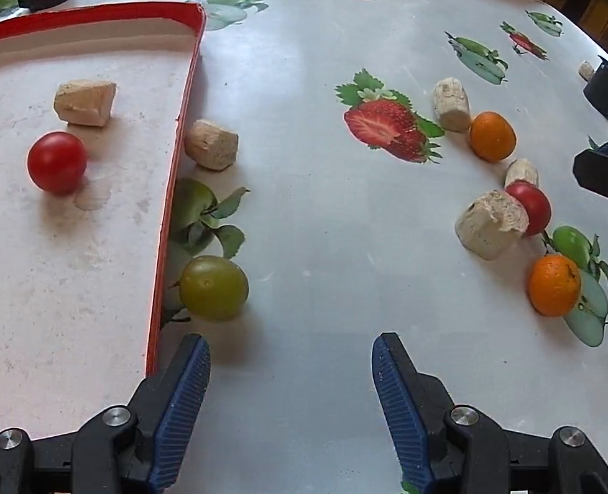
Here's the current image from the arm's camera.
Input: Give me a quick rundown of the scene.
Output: A two-finger gripper is over a pale tabletop printed with fruit and leaf pictures. A white tray with a red rim sits on the left, holding a red round item and a beige chunk. More beige chunks and small round red, orange and green items are scattered on the table.
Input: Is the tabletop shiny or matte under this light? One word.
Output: Shiny
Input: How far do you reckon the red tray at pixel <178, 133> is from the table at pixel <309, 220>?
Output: 0.080 meters
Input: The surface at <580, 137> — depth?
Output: 0.311 meters
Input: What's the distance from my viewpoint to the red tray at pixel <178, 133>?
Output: 0.181 meters
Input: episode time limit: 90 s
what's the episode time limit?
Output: 90 seconds
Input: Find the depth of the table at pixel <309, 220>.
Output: 0.191 meters
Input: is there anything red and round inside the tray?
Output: Yes, a small red round item that looks like a tomato is in it.
